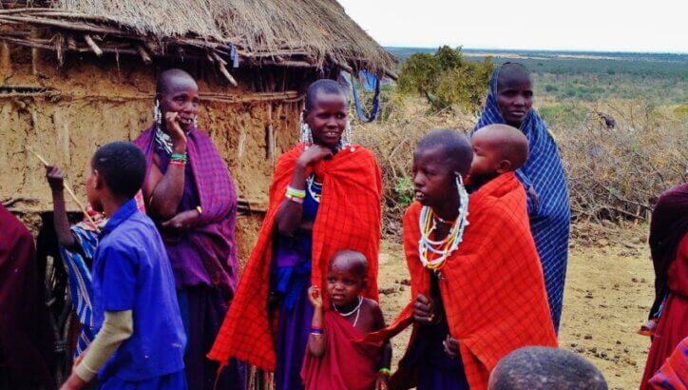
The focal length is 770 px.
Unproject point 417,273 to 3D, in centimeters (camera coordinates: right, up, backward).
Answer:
(30, -32, -317)

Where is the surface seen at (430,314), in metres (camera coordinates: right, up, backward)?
(0.34, -0.48, -3.10)

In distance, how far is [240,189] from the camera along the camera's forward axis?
202 inches

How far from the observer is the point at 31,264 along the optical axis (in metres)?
3.73

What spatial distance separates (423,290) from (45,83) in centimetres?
253

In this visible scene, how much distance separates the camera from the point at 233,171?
508 cm

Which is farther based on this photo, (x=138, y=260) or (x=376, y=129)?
(x=376, y=129)

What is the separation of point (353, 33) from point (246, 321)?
2696 mm

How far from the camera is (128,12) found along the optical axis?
4288 millimetres

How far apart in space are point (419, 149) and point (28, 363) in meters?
2.27

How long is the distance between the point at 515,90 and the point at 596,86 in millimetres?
44248

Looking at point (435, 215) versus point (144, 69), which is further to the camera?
point (144, 69)

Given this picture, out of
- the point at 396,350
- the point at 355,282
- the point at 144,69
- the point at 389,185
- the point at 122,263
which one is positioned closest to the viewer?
the point at 122,263

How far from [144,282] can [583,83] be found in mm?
48376

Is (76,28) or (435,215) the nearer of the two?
(435,215)

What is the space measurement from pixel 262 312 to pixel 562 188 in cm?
165

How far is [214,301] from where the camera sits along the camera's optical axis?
4.19 meters

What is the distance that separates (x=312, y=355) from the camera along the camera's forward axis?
3550 mm

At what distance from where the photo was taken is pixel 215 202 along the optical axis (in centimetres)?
405

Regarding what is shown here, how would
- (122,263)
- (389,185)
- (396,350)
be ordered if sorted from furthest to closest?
1. (389,185)
2. (396,350)
3. (122,263)

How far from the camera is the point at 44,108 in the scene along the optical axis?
430 centimetres

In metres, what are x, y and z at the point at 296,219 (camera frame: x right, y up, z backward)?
(-0.23, -0.12, -3.68)

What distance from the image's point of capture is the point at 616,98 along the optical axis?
35545 millimetres
